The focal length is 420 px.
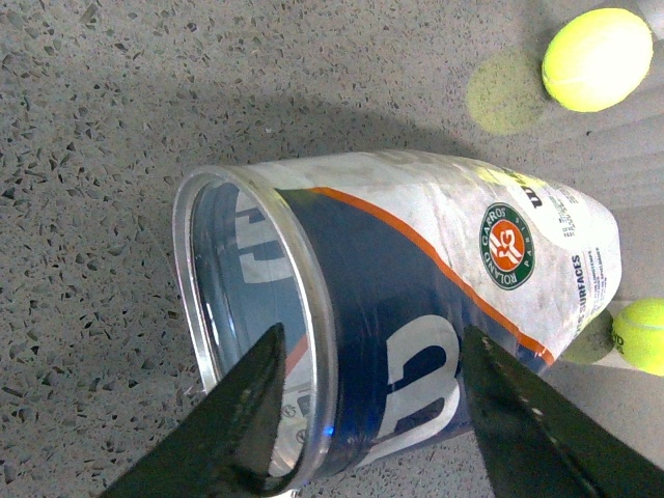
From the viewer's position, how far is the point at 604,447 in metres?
0.063

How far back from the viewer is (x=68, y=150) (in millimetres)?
106

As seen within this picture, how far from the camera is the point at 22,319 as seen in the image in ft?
0.319

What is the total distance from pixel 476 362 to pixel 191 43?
126mm

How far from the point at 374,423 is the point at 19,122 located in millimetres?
109

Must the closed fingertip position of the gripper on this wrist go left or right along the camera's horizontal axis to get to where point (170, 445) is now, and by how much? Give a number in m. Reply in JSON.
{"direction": "left", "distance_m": 0.034}

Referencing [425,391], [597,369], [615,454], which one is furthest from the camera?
[597,369]

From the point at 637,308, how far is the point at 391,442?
37.6 centimetres

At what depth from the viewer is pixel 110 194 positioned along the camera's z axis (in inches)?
4.42

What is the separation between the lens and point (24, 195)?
10.0 centimetres

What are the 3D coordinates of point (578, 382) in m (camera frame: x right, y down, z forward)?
(0.201, 0.104, 0.334)

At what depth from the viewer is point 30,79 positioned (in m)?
0.102

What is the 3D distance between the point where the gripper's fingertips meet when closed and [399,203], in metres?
0.036

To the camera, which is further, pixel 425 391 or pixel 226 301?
pixel 226 301

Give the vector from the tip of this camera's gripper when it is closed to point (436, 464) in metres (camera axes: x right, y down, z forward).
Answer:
(0.041, 0.079, 0.096)

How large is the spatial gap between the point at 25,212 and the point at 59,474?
0.210 feet

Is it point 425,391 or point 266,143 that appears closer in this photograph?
point 425,391

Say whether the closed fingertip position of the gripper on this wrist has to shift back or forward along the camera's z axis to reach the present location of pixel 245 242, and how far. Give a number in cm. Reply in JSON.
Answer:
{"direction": "forward", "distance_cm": 3.1}

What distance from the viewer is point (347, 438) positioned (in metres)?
0.081

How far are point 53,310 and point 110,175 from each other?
3.8 cm

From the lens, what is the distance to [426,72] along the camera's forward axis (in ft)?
0.717

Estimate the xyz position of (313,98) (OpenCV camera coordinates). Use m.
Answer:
(-0.007, -0.062, 0.164)

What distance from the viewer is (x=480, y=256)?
0.400 feet

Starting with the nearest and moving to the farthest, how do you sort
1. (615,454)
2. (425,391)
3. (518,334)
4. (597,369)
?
(615,454), (425,391), (518,334), (597,369)

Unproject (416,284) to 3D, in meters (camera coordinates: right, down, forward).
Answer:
(0.020, 0.007, 0.098)

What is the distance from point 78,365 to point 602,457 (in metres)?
0.113

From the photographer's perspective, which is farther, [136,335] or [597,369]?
[597,369]
